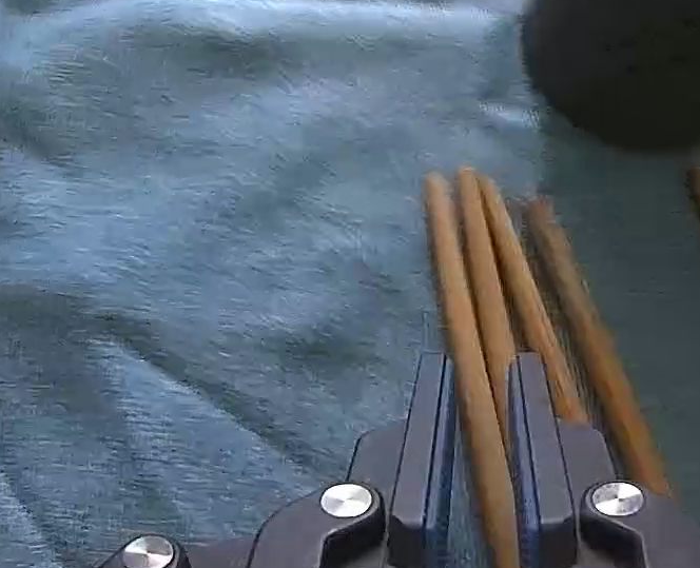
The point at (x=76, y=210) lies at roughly 6.0 in from the camera.
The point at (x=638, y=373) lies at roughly 5.7 in from the camera.
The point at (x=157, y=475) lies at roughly 5.1 in from the camera.
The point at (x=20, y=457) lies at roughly 5.0 in from the camera.
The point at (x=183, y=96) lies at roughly 6.6 in from the camera.
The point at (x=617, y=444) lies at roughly 5.4 in from the camera.
